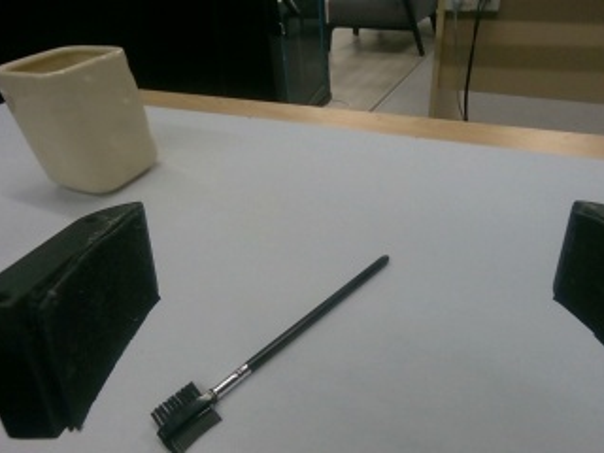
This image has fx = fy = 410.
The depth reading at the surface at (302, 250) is 28.9 cm.
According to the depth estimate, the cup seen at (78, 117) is 33.1 cm from the camera.
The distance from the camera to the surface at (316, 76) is 210.2 cm.
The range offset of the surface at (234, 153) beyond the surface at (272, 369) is 21.0 cm.
